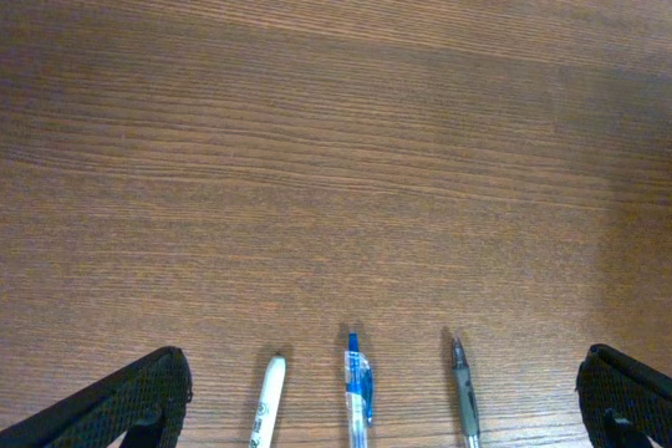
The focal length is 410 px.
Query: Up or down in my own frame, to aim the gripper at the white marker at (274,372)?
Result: down
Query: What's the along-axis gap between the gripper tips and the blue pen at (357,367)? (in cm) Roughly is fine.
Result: approximately 10 centimetres
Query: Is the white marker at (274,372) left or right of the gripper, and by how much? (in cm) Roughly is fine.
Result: left 7 centimetres
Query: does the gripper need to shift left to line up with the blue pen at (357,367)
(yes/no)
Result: yes
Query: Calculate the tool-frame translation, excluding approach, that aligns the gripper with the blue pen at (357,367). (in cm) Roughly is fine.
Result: left 2 centimetres, down 11 centimetres
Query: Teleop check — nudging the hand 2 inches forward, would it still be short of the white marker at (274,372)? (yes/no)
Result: yes
